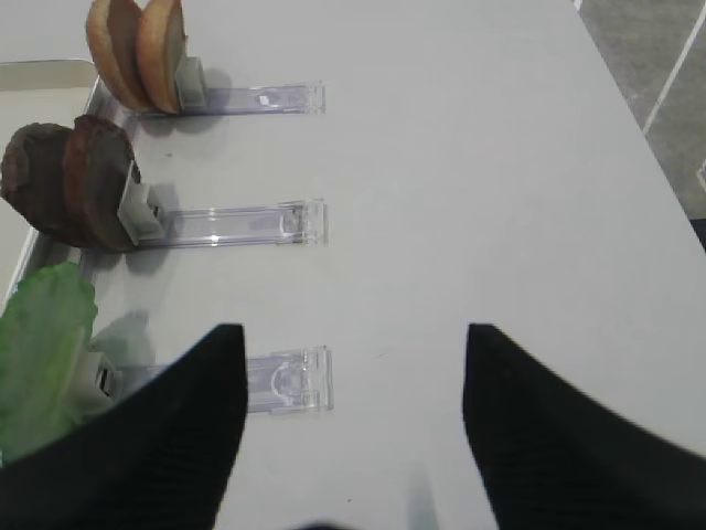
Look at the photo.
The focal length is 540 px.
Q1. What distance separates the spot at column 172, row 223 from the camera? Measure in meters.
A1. That's 0.410 meters.

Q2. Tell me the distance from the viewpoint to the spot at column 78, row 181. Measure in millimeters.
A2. It's 323 millimeters away.

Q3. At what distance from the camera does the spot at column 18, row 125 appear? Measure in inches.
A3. Maybe 18.8 inches.

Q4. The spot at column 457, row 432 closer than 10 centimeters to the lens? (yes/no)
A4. No.

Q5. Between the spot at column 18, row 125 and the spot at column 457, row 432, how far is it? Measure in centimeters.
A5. It's about 44.6 centimeters.

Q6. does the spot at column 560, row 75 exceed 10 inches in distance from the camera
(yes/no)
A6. Yes.

